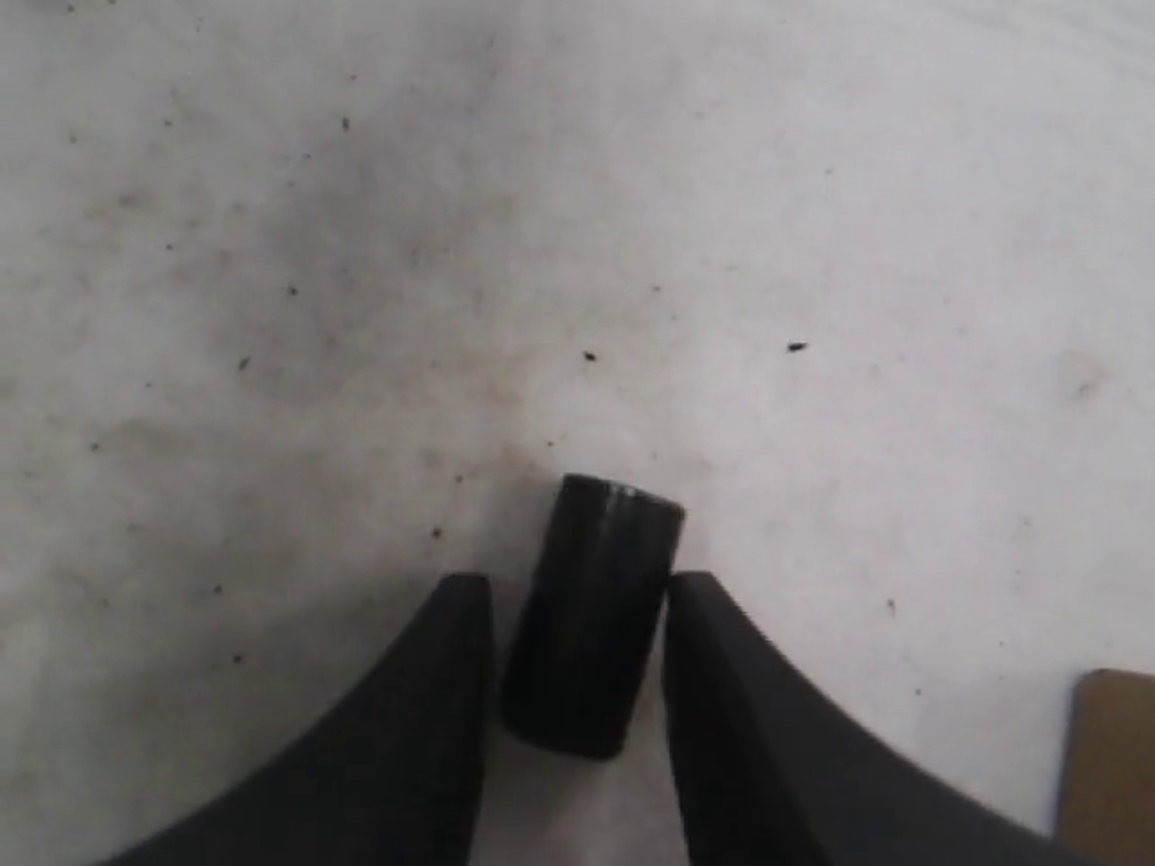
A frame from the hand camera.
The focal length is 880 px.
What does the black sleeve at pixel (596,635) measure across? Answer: Looks like 1.7 cm.
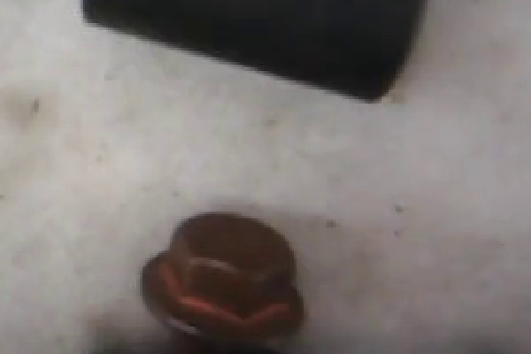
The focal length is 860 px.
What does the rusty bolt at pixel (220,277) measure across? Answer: Looks like 1.9 cm.
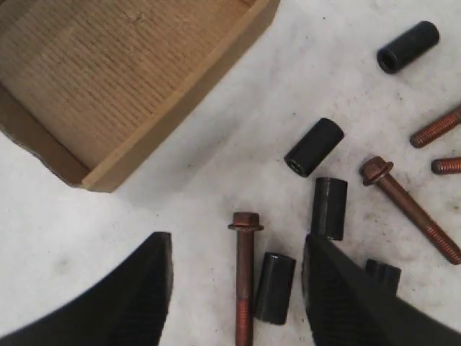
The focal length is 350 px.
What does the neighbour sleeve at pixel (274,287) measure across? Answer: Looks like 1.7 cm.
